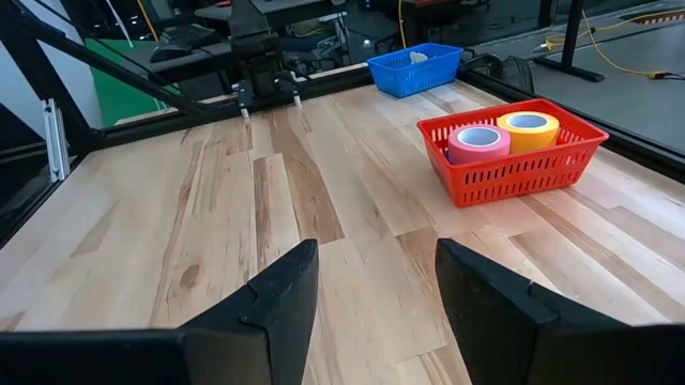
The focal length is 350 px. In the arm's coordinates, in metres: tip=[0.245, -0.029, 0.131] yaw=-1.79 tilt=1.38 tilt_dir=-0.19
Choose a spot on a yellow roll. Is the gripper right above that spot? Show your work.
Yellow roll: at (527, 127)
Where the gripper would land: below the image
Error right in the image ≈ 0.165 m
Error up in the image ≈ 0.262 m
Image right, in the arm's axes = (cos(yaw), sin(yaw)) = (cos(-1.79), sin(-1.79)) = (-0.217, -0.976)
Image up, in the arm's axes = (-sin(yaw), cos(yaw)) = (0.976, -0.217)
Move = error right × image right + error up × image up = 0.165 × (-0.217, -0.976) + 0.262 × (0.976, -0.217) = (0.220, -0.218) m
Goal = tip + move = (0.245, -0.029) + (0.220, -0.218) = (0.465, -0.247) m
Distance to move = √(0.220² + (-0.218)²) = 0.310 m
Lined up (within 0.02 m)? 0.310 ≥ 0.02, so no
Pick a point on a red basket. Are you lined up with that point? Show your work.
Red basket: at (514, 175)
Where the gripper would land: below the image
Error right in the image ≈ 0.132 m
Error up in the image ≈ 0.209 m
Image right, in the arm's axes = (cos(yaw), sin(yaw)) = (cos(-1.79), sin(-1.79)) = (-0.217, -0.976)
Image up, in the arm's axes = (-sin(yaw), cos(yaw)) = (0.976, -0.217)
Move = error right × image right + error up × image up = 0.132 × (-0.217, -0.976) + 0.209 × (0.976, -0.217) = (0.175, -0.174) m
Goal = tip + move = (0.245, -0.029) + (0.175, -0.174) = (0.420, -0.203) m
Distance to move = √(0.175² + (-0.174)²) = 0.247 m
Lined up (within 0.02 m)? 0.247 ≥ 0.02, so no
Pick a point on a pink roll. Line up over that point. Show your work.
Pink roll: at (478, 139)
Where the gripper would land: below the image
Error right in the image ≈ 0.111 m
Error up in the image ≈ 0.250 m
Image right, in the arm's axes = (cos(yaw), sin(yaw)) = (cos(-1.79), sin(-1.79)) = (-0.217, -0.976)
Image up, in the arm's axes = (-sin(yaw), cos(yaw)) = (0.976, -0.217)
Move = error right × image right + error up × image up = 0.111 × (-0.217, -0.976) + 0.250 × (0.976, -0.217) = (0.220, -0.163) m
Goal = tip + move = (0.245, -0.029) + (0.220, -0.163) = (0.465, -0.192) m
Distance to move = √(0.220² + (-0.163)²) = 0.274 m
Lined up before the move (within 0.02 m)? 0.274 ≥ 0.02, so no
